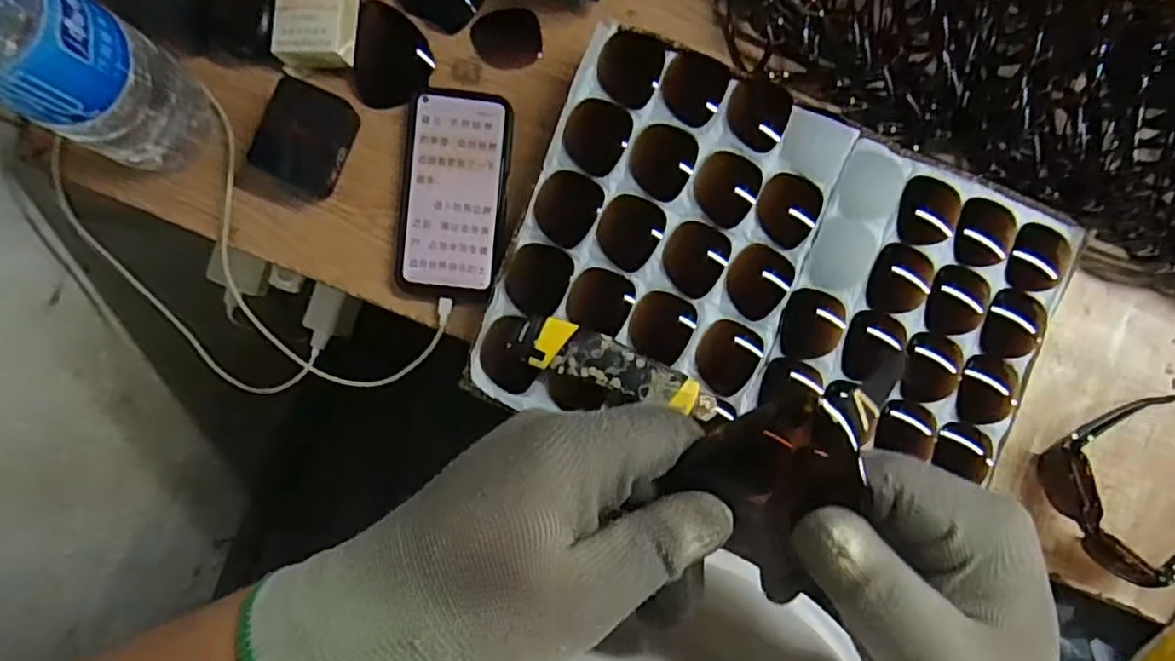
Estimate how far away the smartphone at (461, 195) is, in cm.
52.7
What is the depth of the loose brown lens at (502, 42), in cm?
53.5
